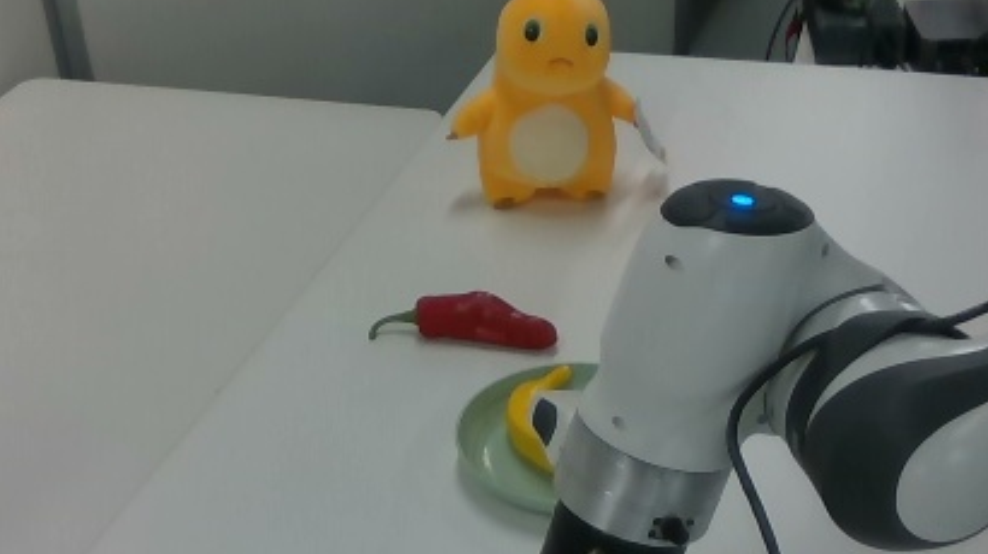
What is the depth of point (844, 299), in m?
0.73
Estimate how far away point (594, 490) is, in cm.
75.0
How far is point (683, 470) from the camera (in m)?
0.73
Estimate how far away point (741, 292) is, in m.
0.69
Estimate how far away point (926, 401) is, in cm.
65.3
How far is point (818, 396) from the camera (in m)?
0.70
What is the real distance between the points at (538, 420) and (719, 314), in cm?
16.4
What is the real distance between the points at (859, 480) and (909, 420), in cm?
3.6
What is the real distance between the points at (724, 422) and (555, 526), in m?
0.11
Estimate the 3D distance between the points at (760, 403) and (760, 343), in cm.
5.8
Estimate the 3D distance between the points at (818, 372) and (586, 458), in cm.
12.3
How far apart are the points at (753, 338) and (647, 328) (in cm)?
5.0
